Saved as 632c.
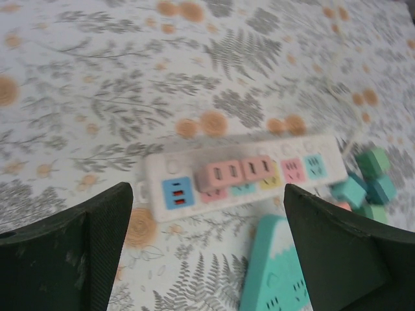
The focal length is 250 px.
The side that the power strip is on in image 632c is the right.
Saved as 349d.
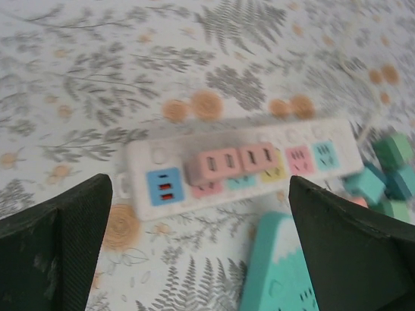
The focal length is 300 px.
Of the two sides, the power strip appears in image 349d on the right.
